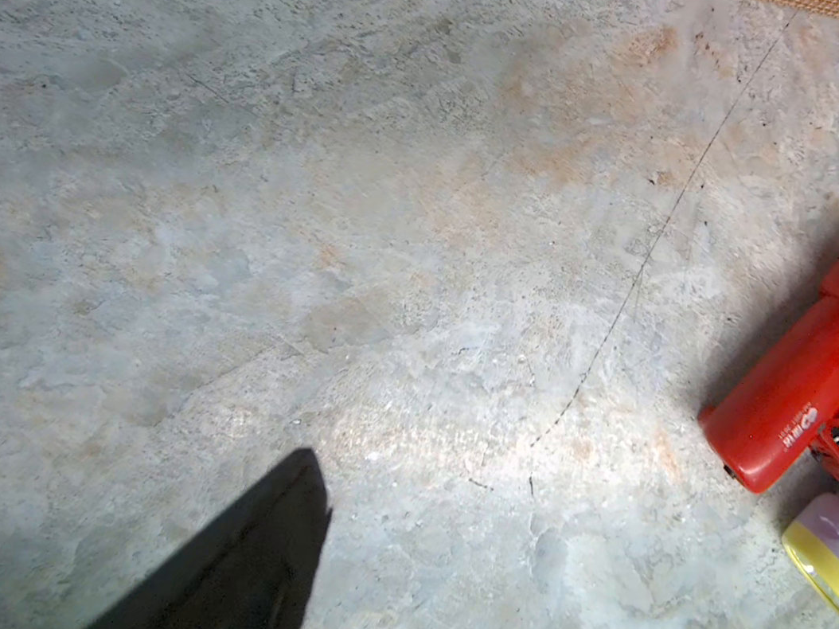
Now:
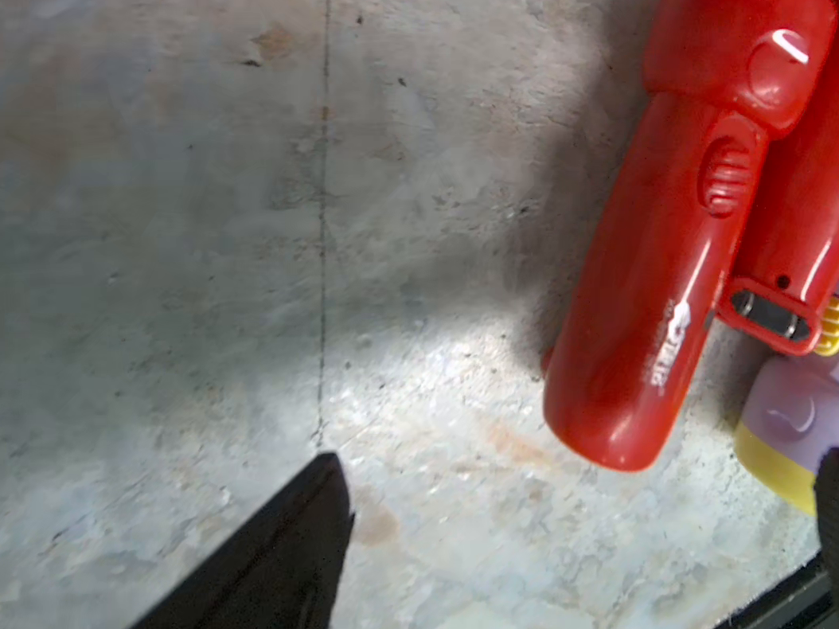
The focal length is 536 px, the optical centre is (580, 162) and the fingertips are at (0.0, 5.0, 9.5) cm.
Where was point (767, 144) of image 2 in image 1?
out of view
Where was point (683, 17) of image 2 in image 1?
out of view
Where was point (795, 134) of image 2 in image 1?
out of view
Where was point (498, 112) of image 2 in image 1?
[739, 262]
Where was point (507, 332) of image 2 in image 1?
[692, 380]
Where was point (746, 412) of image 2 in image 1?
[798, 518]
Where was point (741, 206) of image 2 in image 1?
out of view
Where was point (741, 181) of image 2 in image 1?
out of view
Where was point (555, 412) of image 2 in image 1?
[717, 433]
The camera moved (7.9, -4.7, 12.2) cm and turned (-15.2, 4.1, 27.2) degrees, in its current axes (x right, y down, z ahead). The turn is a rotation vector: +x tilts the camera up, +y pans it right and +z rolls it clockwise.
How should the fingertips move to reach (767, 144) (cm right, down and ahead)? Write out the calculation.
Same point in image 1: out of view, so can't triangulate
Depth ≈ 13.6 cm
Right of the camera = (x - centre x) × depth / focal length = (767 - 580) × 13.6 / 536 = 4.7 cm
Down from the camera = (y - centre y) × depth / focal length = (144 - 162) × 13.6 / 536 = -0.5 cm
Offset = (right, down, depth) - fingertips = (4.7, -0.5, 13.6) - (0.0, 5.0, 9.5) = (4.7, -5.5, 4.1) cm
Would the fingertips close on that exact spot? no
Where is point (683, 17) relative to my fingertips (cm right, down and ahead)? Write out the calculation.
Same point in image 1: out of view, so can't triangulate
Depth ≈ 12.9 cm
Right of the camera ≈ 2.5 cm
Down from the camera ≈ -3.3 cm
Offset = (right, down, depth) - fingertips = (2.5, -3.3, 12.9) - (0.0, 5.0, 9.5) = (2.5, -8.3, 3.4) cm
Would the fingertips close on that exact spot? no
